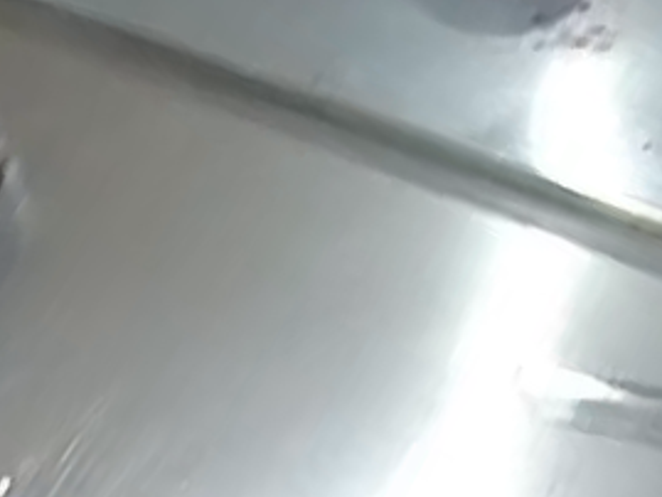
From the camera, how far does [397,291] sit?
598 millimetres

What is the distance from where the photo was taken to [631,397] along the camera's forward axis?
561 mm

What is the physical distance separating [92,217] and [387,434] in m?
0.17

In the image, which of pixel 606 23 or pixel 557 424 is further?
pixel 606 23

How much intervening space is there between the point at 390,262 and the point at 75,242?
142 millimetres

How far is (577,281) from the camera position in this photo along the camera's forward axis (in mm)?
581

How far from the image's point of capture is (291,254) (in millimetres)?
608

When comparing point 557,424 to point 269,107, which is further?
point 269,107

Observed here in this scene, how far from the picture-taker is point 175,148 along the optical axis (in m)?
0.63

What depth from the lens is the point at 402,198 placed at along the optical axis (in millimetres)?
607

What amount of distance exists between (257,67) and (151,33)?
0.173 ft

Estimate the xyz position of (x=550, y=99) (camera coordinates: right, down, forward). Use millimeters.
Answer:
(99, -67, 622)

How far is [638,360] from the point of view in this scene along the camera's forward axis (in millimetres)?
566

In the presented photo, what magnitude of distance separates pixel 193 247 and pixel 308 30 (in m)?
0.12

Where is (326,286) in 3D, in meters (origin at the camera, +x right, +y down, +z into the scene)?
(-0.002, 0.016, 0.602)

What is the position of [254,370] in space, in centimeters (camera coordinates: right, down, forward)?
(-3.2, 5.1, 59.3)

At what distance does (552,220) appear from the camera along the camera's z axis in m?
0.59

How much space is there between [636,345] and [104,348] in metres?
0.22

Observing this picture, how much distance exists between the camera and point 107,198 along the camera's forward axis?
62.9cm

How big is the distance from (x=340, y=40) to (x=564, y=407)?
0.20m
